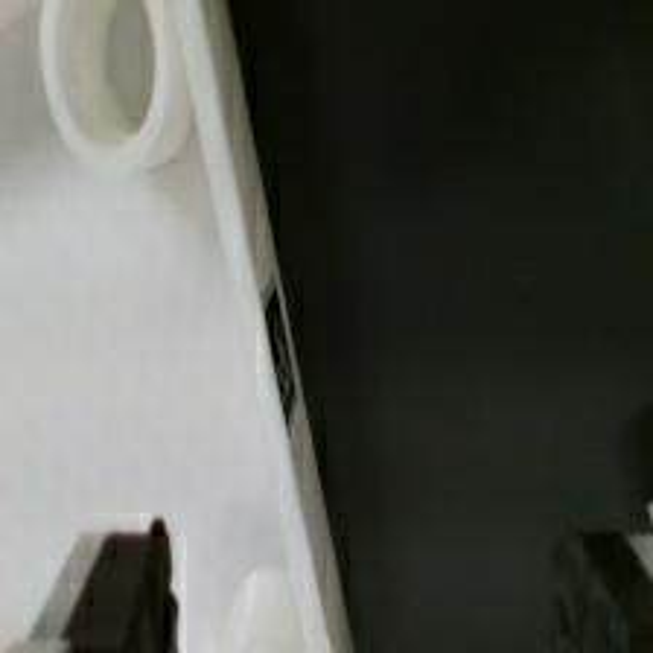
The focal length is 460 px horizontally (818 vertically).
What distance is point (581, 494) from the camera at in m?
About 0.157 meters
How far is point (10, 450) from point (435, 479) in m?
About 0.145 meters
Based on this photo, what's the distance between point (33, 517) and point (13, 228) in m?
About 0.056 meters
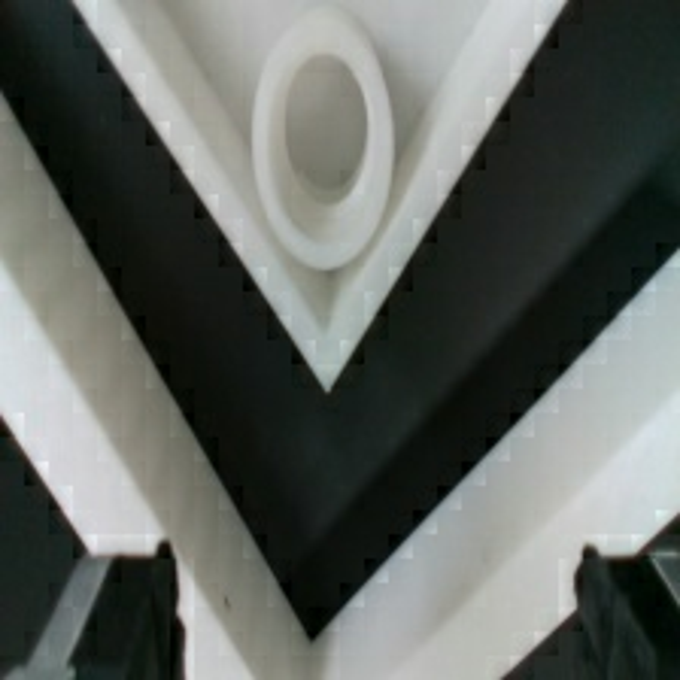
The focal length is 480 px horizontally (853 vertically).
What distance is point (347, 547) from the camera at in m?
About 0.170 meters
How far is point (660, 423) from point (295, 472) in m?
About 0.107 meters
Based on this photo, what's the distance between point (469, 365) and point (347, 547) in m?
About 0.056 meters
